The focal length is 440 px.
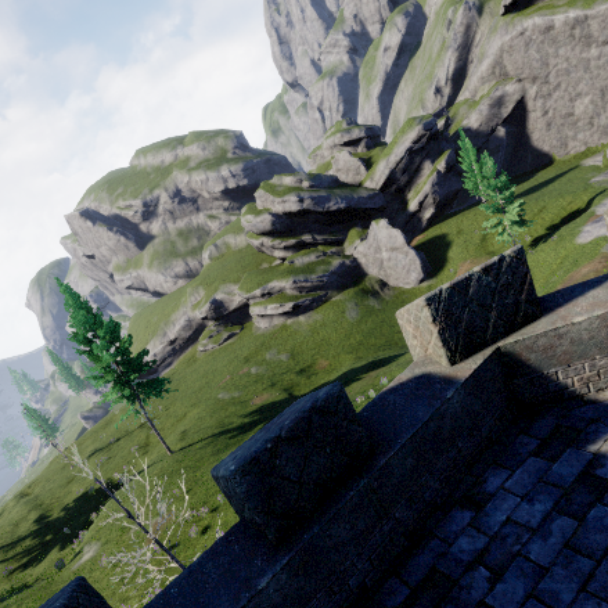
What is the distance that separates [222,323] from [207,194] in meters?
28.9

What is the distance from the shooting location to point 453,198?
6310 centimetres

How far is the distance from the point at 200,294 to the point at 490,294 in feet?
202

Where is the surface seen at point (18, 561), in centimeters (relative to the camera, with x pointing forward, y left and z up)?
(3283, 2191, -1981)

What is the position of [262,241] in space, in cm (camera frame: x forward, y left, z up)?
(6042, 560, 816)

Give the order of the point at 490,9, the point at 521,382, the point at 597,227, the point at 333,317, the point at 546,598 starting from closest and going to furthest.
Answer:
the point at 546,598 < the point at 521,382 < the point at 597,227 < the point at 333,317 < the point at 490,9

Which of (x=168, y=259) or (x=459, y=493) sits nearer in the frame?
(x=459, y=493)

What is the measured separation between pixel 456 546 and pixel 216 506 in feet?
74.3

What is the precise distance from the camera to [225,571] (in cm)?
389

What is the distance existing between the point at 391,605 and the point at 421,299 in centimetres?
315

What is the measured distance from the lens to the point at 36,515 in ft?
125

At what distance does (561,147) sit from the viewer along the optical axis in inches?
2394

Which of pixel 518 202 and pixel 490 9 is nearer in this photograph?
pixel 518 202

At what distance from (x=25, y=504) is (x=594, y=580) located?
1955 inches

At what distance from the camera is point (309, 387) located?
40013mm

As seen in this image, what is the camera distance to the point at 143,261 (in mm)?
80552

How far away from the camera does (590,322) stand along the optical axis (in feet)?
16.4

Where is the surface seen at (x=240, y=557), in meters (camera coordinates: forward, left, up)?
(3.97, 0.60, -2.37)

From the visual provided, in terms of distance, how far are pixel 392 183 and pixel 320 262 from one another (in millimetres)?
14665

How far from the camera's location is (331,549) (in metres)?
3.94

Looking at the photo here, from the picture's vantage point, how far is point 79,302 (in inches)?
1246

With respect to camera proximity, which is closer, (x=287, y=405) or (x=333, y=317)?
(x=287, y=405)

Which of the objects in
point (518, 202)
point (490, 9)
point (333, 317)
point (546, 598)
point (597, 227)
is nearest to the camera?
point (546, 598)
